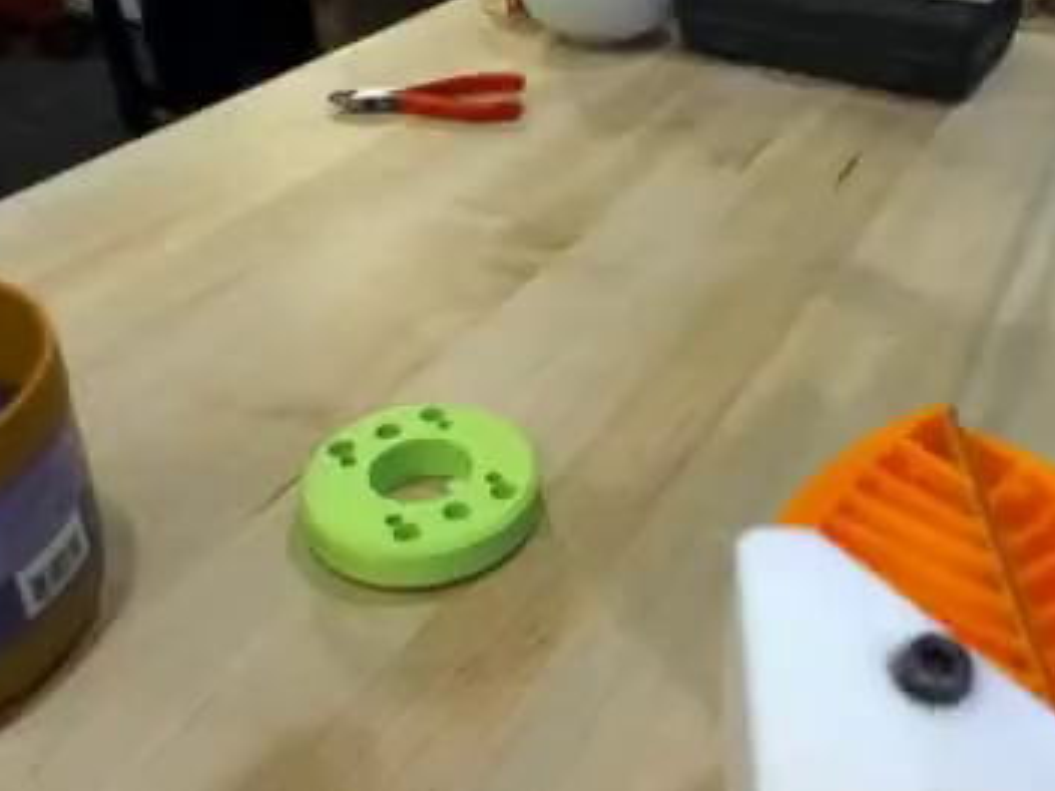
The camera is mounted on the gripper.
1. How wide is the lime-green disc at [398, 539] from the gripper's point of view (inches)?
3.4 in
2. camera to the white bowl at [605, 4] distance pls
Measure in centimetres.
82.8 cm
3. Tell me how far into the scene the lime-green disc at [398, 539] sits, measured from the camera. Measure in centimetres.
38.6 cm
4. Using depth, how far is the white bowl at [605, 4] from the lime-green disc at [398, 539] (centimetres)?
56.5 cm
